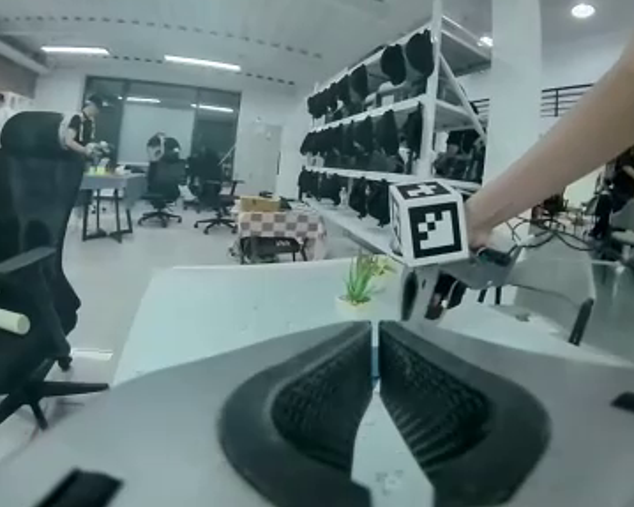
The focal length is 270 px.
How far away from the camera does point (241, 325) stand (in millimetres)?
449

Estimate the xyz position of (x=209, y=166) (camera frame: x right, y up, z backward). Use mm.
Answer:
(-1610, 1194, -3718)

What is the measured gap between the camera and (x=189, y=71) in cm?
416.9

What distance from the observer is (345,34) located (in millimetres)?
2783

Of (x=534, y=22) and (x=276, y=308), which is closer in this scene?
(x=276, y=308)

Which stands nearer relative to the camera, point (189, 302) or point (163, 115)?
point (189, 302)

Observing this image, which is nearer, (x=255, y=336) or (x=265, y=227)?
(x=255, y=336)

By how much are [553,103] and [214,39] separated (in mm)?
7741

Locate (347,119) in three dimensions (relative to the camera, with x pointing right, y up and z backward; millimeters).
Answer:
(216, 1067, -1935)

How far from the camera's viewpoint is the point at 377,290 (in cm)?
58.7

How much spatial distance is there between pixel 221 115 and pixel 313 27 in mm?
2560

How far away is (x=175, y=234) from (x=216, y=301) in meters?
3.435

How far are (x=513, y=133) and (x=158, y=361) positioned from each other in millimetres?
1664

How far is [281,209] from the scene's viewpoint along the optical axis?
2140 millimetres

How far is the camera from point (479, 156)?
1.366 metres

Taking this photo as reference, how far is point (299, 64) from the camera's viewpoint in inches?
155.81

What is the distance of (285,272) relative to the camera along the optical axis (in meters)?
0.675
